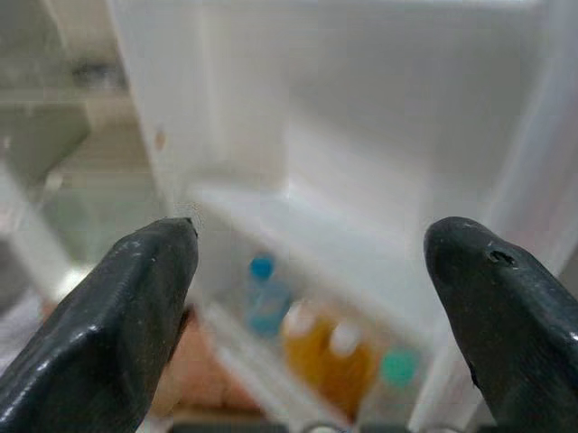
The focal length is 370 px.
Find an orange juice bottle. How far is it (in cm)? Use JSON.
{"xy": [349, 360], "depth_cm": 42.5}
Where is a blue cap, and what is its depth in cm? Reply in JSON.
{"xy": [262, 265], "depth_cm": 47.9}
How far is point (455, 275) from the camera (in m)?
0.09
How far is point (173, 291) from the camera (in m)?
0.08
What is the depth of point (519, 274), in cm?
6.7
